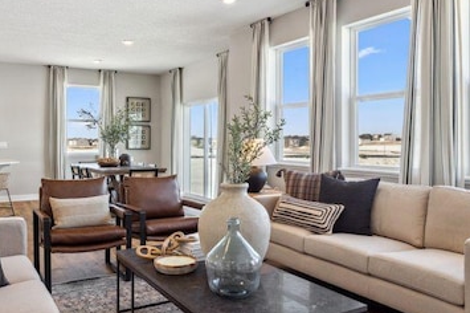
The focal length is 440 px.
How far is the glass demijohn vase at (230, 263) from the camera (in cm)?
216.2
